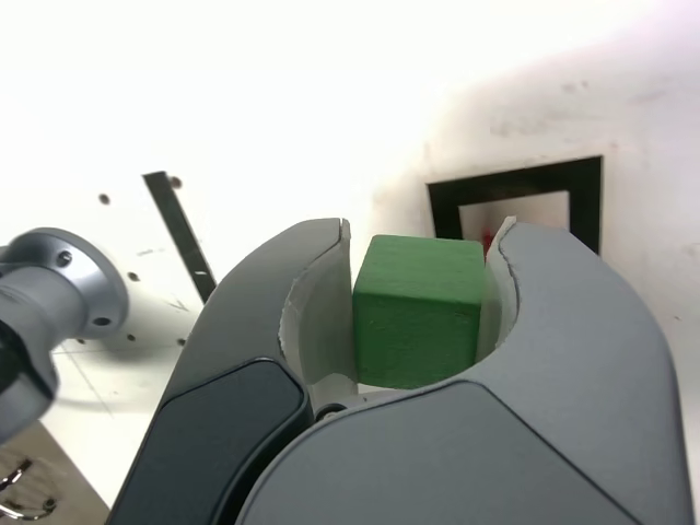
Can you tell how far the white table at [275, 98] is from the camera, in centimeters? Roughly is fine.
The white table at [275, 98] sits 25cm from the camera.
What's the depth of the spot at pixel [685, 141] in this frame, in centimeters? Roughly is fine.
The range from the camera to the spot at pixel [685, 141] is 22cm.
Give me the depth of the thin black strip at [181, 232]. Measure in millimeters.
The range from the camera to the thin black strip at [181, 232] is 314mm.
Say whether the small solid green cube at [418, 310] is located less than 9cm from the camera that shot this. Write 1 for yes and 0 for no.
0
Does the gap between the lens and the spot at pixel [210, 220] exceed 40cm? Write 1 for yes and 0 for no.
0
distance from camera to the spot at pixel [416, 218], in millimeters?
Relative to the camera, the spot at pixel [416, 218] sits at a depth of 272mm.
